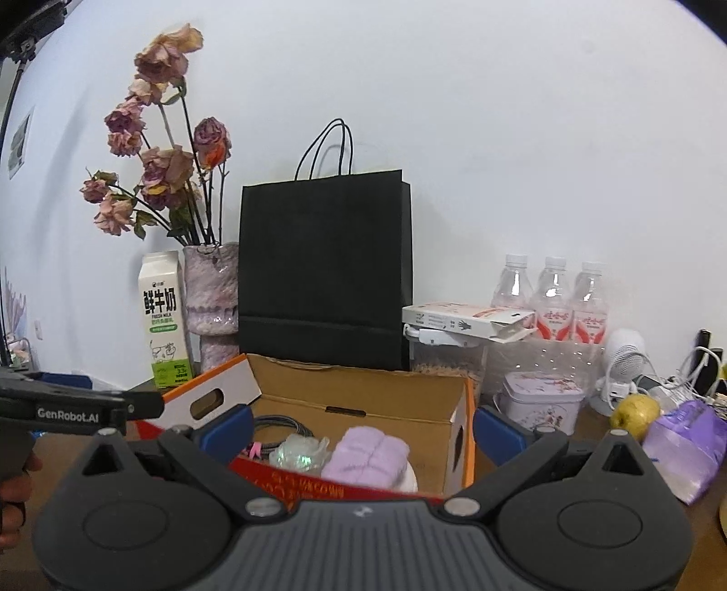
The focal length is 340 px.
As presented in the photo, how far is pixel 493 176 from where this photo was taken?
1.489 ft

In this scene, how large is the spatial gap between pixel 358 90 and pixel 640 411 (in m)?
0.640

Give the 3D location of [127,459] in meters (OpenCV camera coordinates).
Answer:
(-0.057, 0.032, 0.062)

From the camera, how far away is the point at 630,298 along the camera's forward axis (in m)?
0.426

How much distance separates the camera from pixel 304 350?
1.559 ft

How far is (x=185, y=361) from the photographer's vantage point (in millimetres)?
527

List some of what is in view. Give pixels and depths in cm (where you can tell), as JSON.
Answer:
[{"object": "clear crinkled wrapper", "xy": [301, 452]}, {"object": "small fan", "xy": [625, 358], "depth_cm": 38.6}, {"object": "purple pouch", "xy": [685, 446]}, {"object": "lilac tin", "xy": [540, 402], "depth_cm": 37.3}, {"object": "cable", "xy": [277, 421]}, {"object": "apple", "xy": [634, 411], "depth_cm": 30.9}]

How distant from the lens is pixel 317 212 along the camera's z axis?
1.417 feet

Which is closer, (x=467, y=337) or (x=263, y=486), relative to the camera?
(x=263, y=486)

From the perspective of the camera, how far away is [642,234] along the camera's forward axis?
39.5 centimetres

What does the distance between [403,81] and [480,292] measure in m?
0.377

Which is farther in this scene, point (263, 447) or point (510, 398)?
point (510, 398)

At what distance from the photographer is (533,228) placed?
17.92 inches

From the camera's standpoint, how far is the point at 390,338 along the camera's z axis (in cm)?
43.3

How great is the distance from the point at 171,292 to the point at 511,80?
2.174ft

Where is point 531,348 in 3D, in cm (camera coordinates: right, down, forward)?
(24.2, 2.9, 44.6)

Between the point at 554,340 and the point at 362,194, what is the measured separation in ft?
1.099

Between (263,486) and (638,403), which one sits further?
(638,403)
